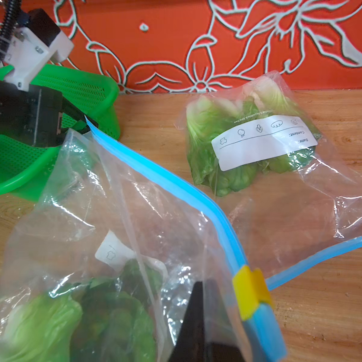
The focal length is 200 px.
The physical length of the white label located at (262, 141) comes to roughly 14.6 centimetres.
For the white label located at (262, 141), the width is 5.8 centimetres.
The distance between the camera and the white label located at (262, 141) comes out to 28.6 centimetres.
